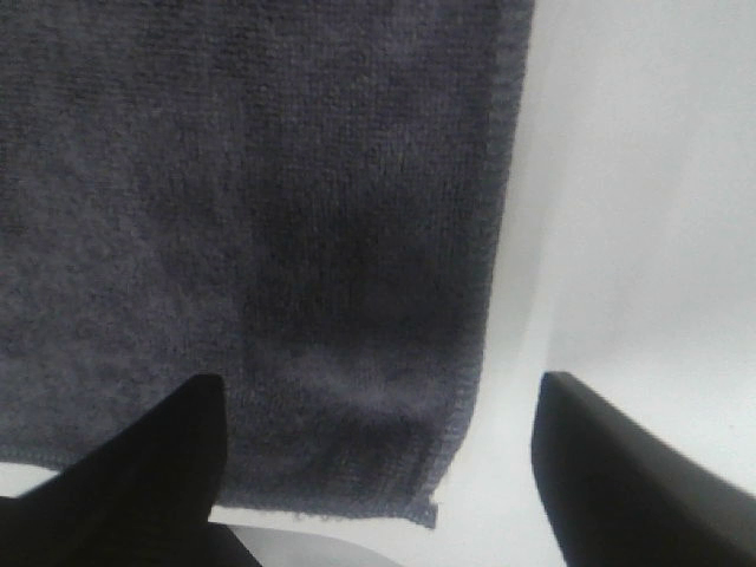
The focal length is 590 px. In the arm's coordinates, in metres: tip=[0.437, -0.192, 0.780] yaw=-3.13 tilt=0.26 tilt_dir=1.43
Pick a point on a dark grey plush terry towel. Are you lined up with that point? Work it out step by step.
Dark grey plush terry towel: pixel (251, 188)
Spot straight below the gripper: (381, 314)
Offset right in the picture ≈ -0.030 m
Offset up in the picture ≈ 0.033 m
Picture right, in the arm's axes = (cos(yaw), sin(yaw)) = (cos(-3.13), sin(-3.13)) = (-1.000, -0.012)
Picture up, in the arm's axes = (-sin(yaw), cos(yaw)) = (0.012, -1.000)
Move = offset right × picture right + offset up × picture up = -0.030 × (-1.000, -0.012) + 0.033 × (0.012, -1.000) = (0.030, -0.033) m
Goal = tip + move = (0.437, -0.192) + (0.030, -0.033) = (0.467, -0.225) m
Length of the move = √(0.030² + (-0.033)²) = 0.045 m
Lined up (within 0.02 m)? 0.045 ≥ 0.02, so no
